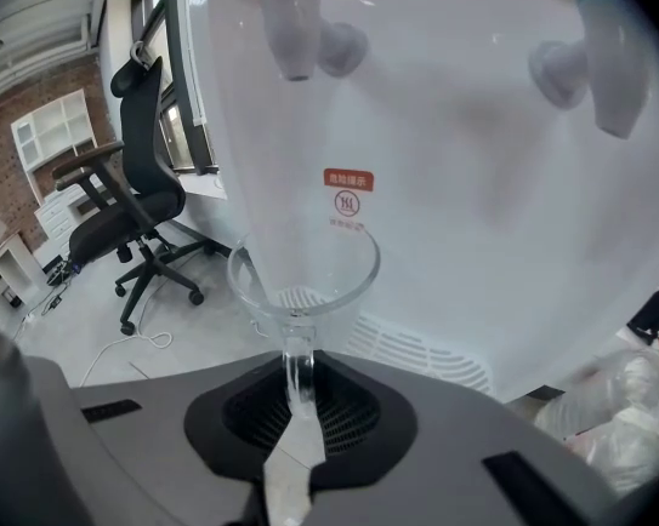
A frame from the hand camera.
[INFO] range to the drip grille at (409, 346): 15.9 cm
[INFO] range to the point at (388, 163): 8.9 cm
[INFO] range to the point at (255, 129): 9.8 cm
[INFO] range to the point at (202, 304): 69.7 cm
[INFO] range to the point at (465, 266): 9.9 cm
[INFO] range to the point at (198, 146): 95.9 cm
